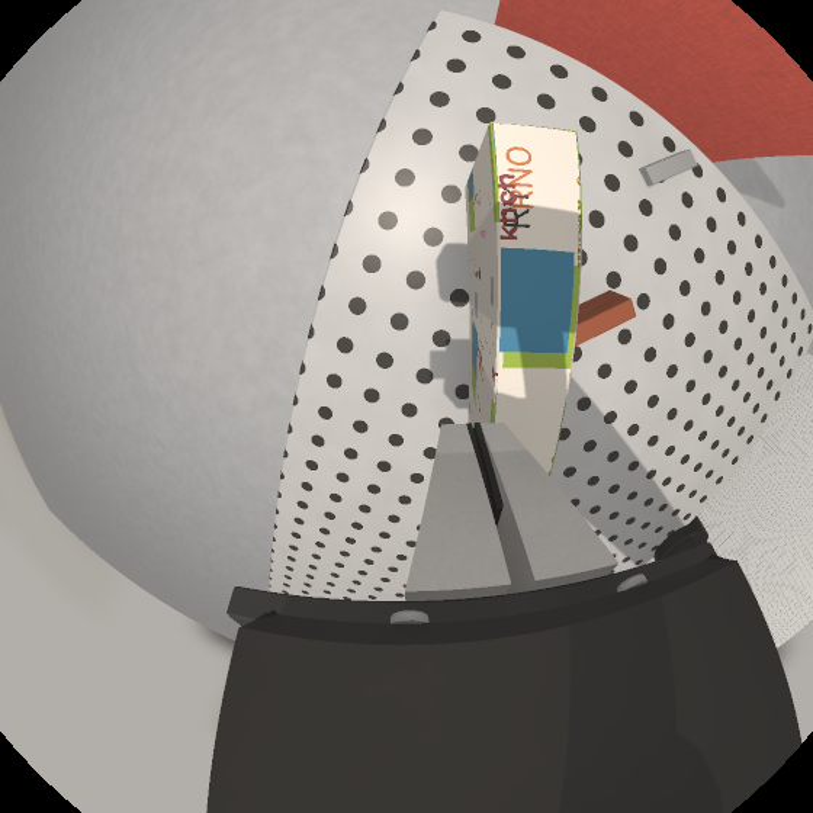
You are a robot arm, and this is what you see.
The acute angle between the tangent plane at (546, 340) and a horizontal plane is 0°.
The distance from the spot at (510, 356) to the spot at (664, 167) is 8.6 inches.
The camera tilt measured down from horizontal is 60°.
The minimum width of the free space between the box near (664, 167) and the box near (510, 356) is 4.3 inches.
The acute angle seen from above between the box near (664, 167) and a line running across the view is 35°.
